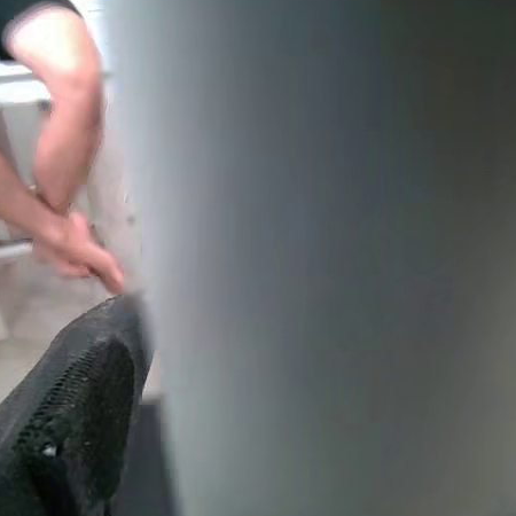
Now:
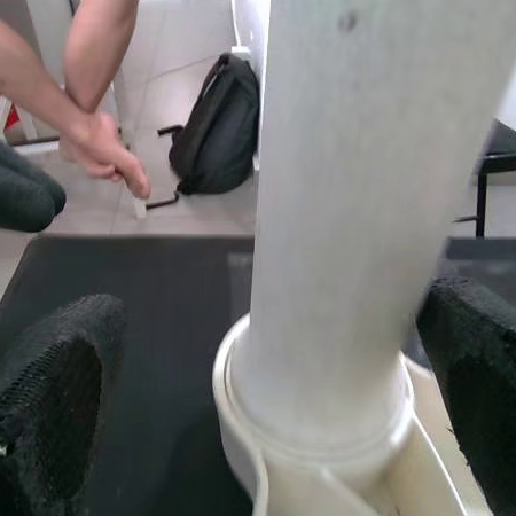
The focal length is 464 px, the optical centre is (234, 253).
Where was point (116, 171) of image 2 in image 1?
[90, 270]
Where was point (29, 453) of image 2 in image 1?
on the gripper
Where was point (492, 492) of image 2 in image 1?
on the gripper
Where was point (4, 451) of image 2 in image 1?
on the gripper
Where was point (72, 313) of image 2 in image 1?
on the gripper
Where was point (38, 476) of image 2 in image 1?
on the gripper
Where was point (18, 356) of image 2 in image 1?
on the gripper
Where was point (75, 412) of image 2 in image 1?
on the gripper
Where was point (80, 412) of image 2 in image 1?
on the gripper
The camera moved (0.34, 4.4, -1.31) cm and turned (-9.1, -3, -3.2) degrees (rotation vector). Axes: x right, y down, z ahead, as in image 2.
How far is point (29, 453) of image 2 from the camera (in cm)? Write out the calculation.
In image 1: it moves with the camera, so can't triangulate
Depth ~ 6.1 cm
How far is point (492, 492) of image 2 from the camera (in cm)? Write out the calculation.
In image 1: it moves with the camera, so can't triangulate
Depth ~ 7.3 cm
